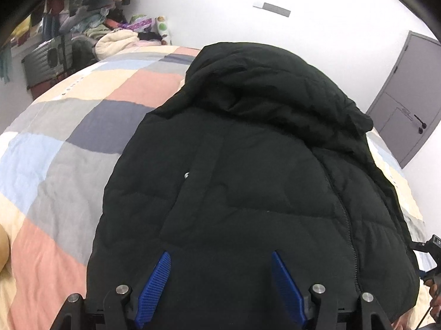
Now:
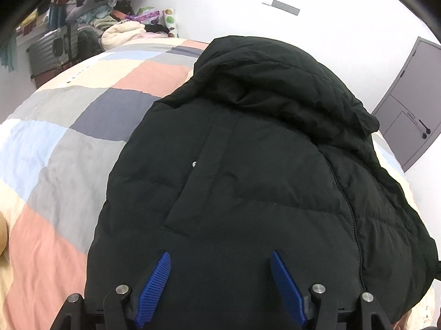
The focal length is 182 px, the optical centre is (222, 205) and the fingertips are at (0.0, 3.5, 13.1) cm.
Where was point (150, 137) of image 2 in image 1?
[143, 150]
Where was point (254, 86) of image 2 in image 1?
[245, 93]
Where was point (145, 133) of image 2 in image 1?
[138, 145]
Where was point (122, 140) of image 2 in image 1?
[117, 152]
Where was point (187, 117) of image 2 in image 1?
[179, 128]
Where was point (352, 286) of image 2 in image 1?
[350, 287]
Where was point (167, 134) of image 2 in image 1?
[159, 145]
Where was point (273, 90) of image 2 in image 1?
[264, 96]
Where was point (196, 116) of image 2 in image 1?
[188, 126]
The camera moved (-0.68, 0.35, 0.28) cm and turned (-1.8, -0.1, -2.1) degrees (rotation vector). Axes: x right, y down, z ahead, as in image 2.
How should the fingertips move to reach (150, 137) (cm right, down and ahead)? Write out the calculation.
In image 1: (143, 150)
Lens distortion: too large to triangulate
Depth by eye ~ 19.7 cm
Right of the camera ~ -8.7 cm
Down from the camera ~ -8.2 cm
From the fingertips = (right, down, depth) - fingertips = (-8.7, -8.2, 19.7) - (0.0, 3.5, 13.1) = (-8.7, -11.7, 6.6) cm
Would closing now pinch that exact spot? no
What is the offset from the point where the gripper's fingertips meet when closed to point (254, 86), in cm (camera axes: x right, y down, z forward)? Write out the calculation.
In image 1: (245, 93)
Lens distortion: too large to triangulate
Depth by eye ~ 24.8 cm
Right of the camera ~ 5.3 cm
Down from the camera ~ -19.4 cm
From the fingertips = (right, down, depth) - fingertips = (5.3, -19.4, 24.8) - (0.0, 3.5, 13.1) = (5.3, -22.9, 11.7) cm
Would closing now pinch that exact spot? no
